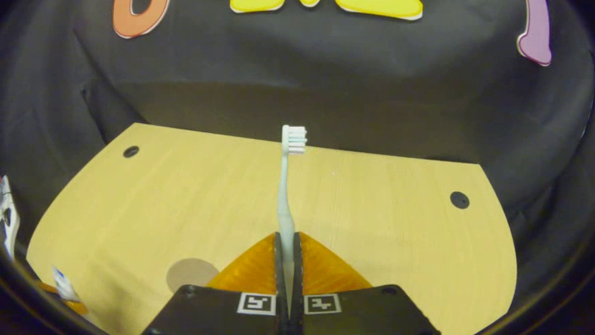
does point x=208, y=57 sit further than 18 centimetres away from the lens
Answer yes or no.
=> yes
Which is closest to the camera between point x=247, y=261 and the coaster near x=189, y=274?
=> point x=247, y=261
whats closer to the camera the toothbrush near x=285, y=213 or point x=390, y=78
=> the toothbrush near x=285, y=213
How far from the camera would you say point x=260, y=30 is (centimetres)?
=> 33.0 centimetres
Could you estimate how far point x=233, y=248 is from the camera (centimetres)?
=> 31.2 centimetres
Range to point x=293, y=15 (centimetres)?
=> 30.0 centimetres
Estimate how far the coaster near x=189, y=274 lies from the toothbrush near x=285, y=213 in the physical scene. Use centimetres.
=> 24.5 centimetres
